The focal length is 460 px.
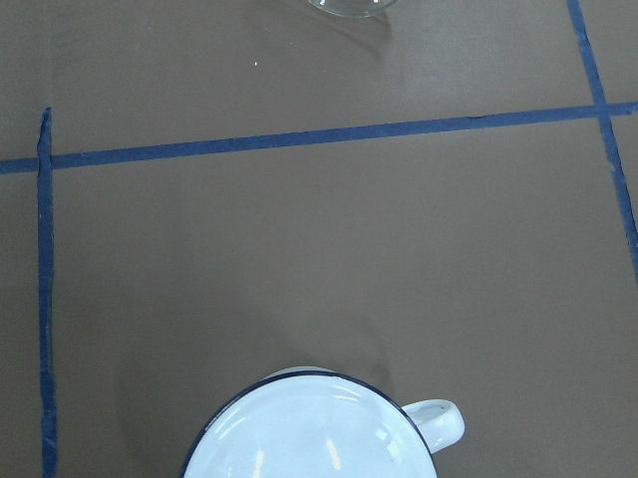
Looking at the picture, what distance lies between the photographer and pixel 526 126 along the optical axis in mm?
336

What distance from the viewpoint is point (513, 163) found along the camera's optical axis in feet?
1.085

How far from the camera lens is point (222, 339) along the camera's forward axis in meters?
0.300

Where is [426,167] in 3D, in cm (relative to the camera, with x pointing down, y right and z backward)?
(-5.2, 7.6, -32.7)

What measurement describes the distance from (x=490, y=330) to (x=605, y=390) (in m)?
0.086

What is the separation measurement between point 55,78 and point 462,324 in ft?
1.077

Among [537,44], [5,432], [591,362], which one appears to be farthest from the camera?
[537,44]

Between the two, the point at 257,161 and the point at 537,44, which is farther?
the point at 537,44

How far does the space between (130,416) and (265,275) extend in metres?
0.122

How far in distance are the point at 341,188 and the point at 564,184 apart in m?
0.160

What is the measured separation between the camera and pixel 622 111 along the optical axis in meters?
0.342

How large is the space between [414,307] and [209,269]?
13.9 cm

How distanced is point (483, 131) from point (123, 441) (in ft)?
1.044

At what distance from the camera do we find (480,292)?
31.4 centimetres

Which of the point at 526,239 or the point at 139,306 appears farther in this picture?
the point at 526,239

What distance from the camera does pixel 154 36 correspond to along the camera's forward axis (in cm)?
33.2

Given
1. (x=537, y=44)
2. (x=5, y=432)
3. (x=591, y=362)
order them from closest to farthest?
(x=5, y=432) < (x=591, y=362) < (x=537, y=44)

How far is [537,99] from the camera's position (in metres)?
0.340

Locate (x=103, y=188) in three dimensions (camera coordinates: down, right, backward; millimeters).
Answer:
(-35, -146, -312)

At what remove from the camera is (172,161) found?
31.8cm

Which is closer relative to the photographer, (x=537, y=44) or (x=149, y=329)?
(x=149, y=329)

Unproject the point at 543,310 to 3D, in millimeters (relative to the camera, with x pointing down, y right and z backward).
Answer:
(47, 153, -314)

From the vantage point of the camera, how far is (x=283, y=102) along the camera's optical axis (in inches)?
12.96
